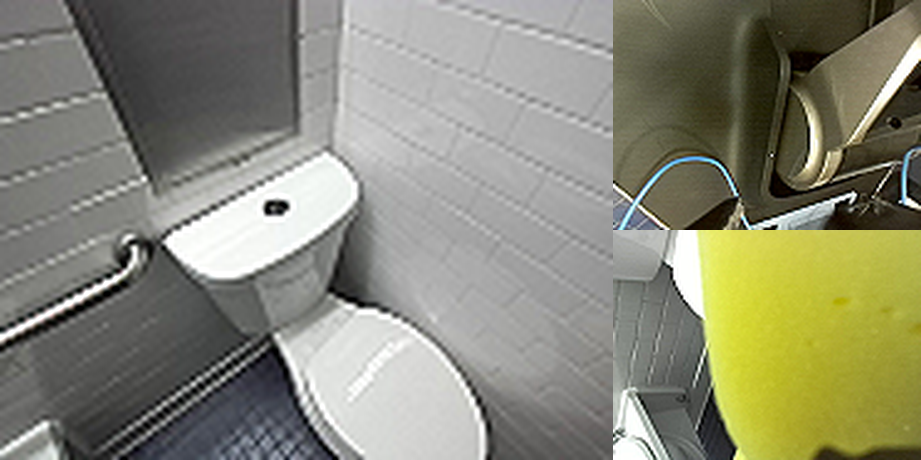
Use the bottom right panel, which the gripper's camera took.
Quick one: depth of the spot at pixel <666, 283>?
Approximately 780mm
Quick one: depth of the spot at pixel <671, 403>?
Approximately 1016mm
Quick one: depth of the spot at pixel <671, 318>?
Approximately 856mm
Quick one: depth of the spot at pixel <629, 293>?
Approximately 708mm
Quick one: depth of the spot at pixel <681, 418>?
Approximately 1018mm
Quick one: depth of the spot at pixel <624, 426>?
Approximately 869mm
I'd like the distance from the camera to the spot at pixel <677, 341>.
Approximately 923mm
